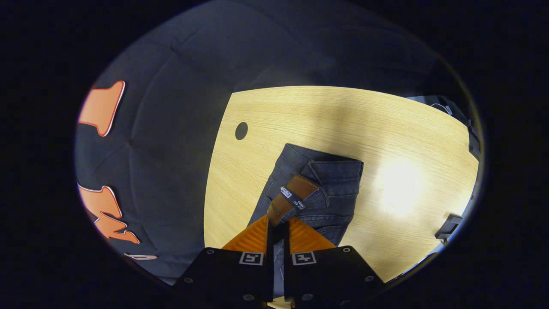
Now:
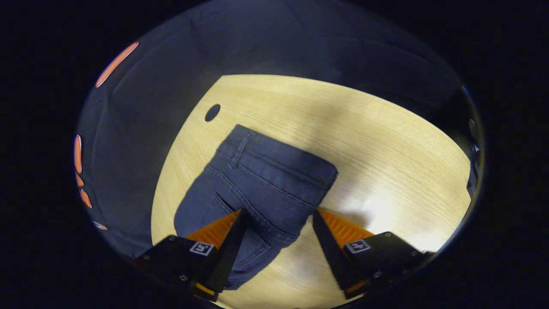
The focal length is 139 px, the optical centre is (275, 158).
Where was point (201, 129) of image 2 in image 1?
[236, 147]
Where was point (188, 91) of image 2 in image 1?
[206, 116]
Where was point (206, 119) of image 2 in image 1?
[238, 137]
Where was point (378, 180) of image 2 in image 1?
[389, 159]
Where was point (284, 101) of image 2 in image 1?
[302, 110]
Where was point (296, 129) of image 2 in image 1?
[321, 133]
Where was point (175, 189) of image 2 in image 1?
[228, 202]
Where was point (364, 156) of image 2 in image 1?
[375, 143]
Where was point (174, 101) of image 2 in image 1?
[198, 128]
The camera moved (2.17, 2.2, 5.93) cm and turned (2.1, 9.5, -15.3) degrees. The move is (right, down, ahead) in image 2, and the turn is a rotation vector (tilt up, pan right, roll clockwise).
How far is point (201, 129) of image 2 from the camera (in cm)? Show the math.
In image 1: (236, 147)
Lens distortion: too large to triangulate
Depth ≈ 30.1 cm
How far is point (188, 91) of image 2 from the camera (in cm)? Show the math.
In image 1: (206, 116)
Lens distortion: too large to triangulate
Depth ≈ 31.5 cm
